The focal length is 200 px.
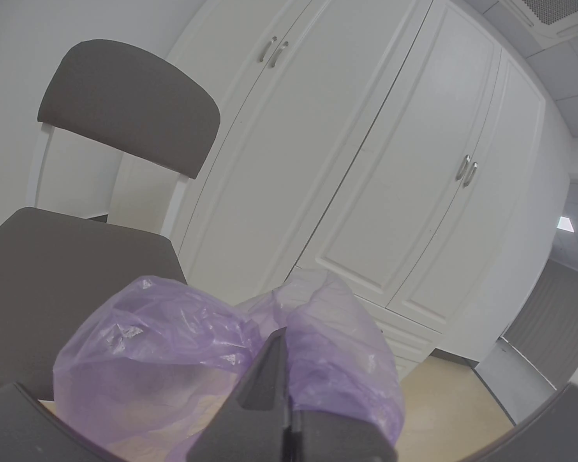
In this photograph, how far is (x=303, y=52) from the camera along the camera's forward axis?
525 mm

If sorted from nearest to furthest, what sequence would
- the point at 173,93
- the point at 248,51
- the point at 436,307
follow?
1. the point at 173,93
2. the point at 248,51
3. the point at 436,307

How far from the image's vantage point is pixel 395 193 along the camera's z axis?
2.017ft

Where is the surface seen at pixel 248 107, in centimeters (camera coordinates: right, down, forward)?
(-13.1, -39.6, 57.9)

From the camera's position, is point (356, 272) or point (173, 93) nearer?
point (173, 93)

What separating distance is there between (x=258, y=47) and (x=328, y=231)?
671 mm

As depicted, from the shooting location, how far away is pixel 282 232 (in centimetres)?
66.6

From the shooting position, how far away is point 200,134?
407mm

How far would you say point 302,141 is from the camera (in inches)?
23.48

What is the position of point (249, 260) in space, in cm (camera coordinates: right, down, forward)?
(-13.7, 10.5, 69.6)

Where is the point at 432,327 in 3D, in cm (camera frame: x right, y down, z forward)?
(63.1, 42.5, 72.0)

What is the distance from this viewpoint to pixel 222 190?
64.6cm

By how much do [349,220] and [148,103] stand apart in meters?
0.622

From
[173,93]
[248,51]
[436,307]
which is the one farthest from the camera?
[436,307]

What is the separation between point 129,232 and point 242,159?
395 millimetres

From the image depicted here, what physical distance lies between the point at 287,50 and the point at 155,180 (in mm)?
646

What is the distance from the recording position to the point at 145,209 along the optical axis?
0.680m

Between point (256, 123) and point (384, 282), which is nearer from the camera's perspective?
point (256, 123)

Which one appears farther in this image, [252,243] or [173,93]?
[252,243]

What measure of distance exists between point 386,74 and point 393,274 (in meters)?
0.701

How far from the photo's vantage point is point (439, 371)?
1.200 m

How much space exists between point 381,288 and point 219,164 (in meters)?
0.720

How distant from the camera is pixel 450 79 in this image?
499 mm
